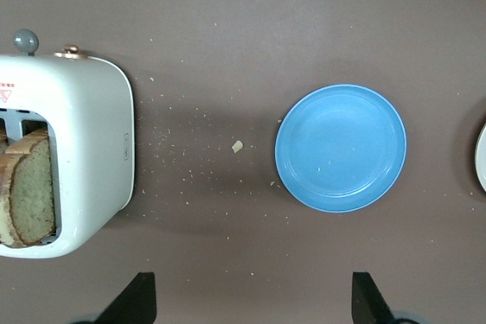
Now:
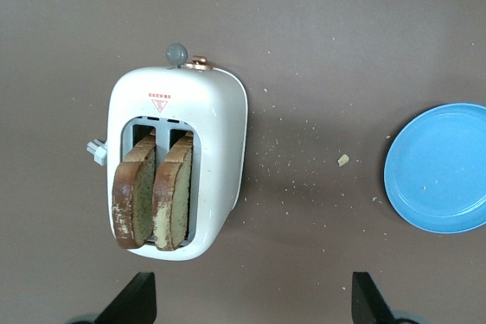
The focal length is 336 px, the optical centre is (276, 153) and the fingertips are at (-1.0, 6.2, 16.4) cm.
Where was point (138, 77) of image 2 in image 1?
out of view
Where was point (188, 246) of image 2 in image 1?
[56, 242]
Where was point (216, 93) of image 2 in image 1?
[70, 81]
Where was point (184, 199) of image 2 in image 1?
[44, 192]
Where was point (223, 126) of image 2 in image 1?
[82, 115]
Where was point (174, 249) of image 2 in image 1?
[28, 245]
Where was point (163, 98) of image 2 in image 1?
[6, 86]
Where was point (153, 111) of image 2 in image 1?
out of view
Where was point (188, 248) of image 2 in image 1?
[56, 244]
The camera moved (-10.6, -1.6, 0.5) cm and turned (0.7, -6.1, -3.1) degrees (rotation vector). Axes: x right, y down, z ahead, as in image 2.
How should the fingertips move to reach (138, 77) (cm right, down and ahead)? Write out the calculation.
In image 1: out of view, so can't triangulate
Depth ≈ 34.8 cm
Right of the camera = (x − centre x) × depth / focal length = (138 − 276) × 34.8 / 336 = -14.3 cm
Down from the camera = (y − centre y) × depth / focal length = (77 − 153) × 34.8 / 336 = -7.9 cm
From the fingertips = (right, down, depth) − fingertips = (-14.3, -7.9, 34.8) − (-1.0, 6.2, 16.4) = (-13.3, -14.1, 18.4) cm
If I closed now, would that point be between the fingertips? no
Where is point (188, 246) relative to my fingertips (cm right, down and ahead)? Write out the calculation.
In image 1: (56, 242)
Lens distortion: small
Without the rotation = (56, 242) rotated by (-0.7, 6.1, 3.1) degrees = (99, 230)
Shift in x = 99 − 188 = -89 px
Pixels from centre = 99 − 276 = -177 px
Depth = (focal length × move right − pixels from centre × move ahead) / shift = (336 × (-10.6) − (-177) × 0.5) / (-89) = (-3561.6 − (-88.5)) / (-89) = -3473.1 / (-89) = 39.0 cm
Right of the camera = (x − centre x) × depth / focal length = (188 − 276) × 39.0 / 336 = -10.2 cm
Down from the camera = (y − centre y) × depth / focal length = (246 − 153) × 39.0 / 336 = 10.8 cm
From the fingertips = (right, down, depth) − fingertips = (-10.2, 10.8, 39.0) − (-1.0, 6.2, 16.4) = (-9.2, 4.6, 22.6) cm
If I closed now, would that point be between the fingertips? no
